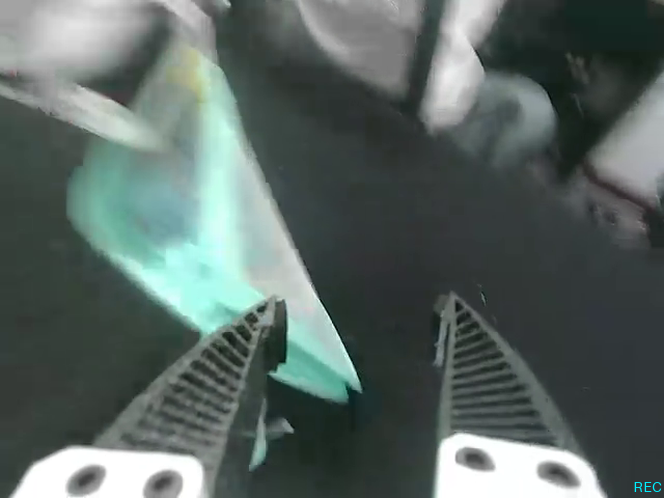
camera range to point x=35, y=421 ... 268 millimeters
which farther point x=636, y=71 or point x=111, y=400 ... point x=636, y=71
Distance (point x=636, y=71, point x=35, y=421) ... 1234 millimeters
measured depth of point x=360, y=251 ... 382 millimeters
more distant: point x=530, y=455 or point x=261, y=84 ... point x=261, y=84
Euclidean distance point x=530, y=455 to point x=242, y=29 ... 572 millimeters
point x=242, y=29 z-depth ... 555 millimeters
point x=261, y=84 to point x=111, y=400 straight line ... 342 millimeters
